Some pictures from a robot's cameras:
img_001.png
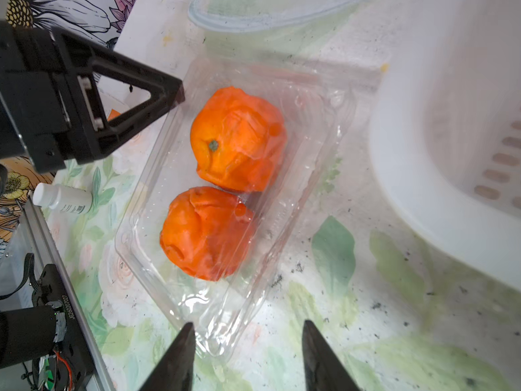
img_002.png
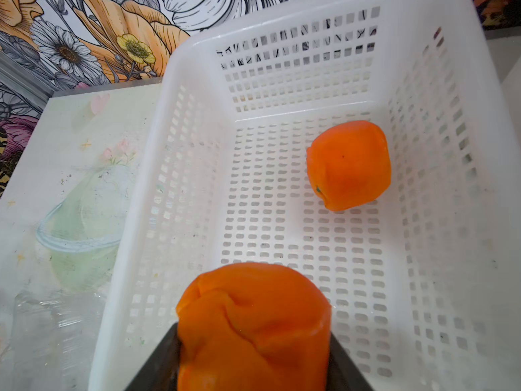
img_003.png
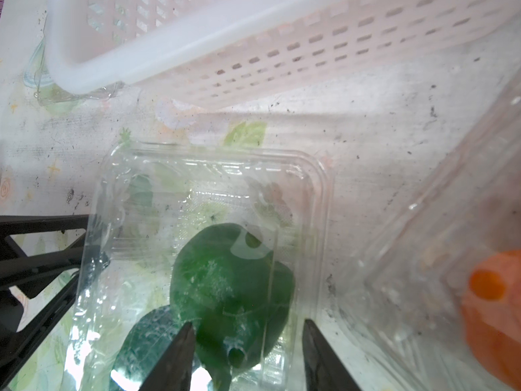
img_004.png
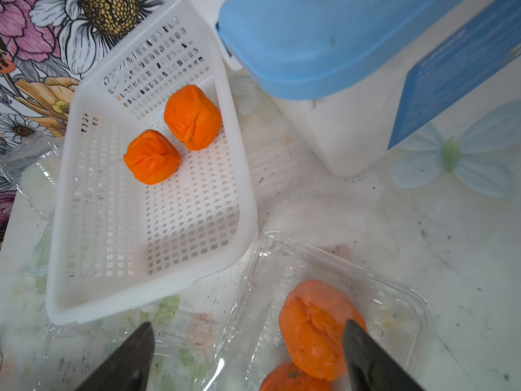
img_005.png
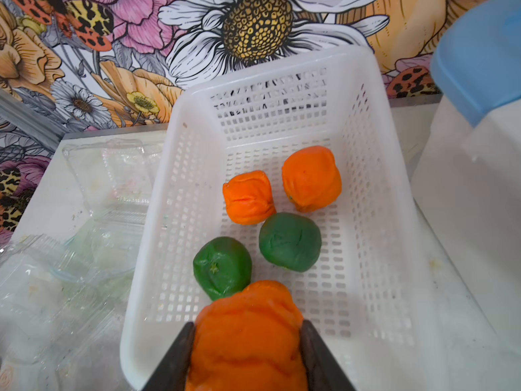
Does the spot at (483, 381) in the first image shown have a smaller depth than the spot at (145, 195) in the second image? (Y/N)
Y
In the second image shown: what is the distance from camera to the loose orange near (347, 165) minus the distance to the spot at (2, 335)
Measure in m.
roughly -0.120 m
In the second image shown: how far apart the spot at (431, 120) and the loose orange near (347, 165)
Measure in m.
roughly 0.073 m
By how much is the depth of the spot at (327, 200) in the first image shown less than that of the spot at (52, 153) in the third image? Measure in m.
0.113 m
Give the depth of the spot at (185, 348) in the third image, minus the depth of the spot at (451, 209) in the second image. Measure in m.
-0.094 m
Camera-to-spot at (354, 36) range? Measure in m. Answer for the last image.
roughly 0.310 m
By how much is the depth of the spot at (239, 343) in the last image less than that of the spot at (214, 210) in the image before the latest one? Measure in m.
0.222 m
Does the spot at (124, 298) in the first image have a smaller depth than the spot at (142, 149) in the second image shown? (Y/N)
Y
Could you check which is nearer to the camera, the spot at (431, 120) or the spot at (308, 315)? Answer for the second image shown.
the spot at (308, 315)
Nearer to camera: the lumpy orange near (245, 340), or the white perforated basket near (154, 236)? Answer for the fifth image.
the lumpy orange
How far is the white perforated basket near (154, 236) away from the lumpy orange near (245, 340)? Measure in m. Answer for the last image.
roughly 0.204 m
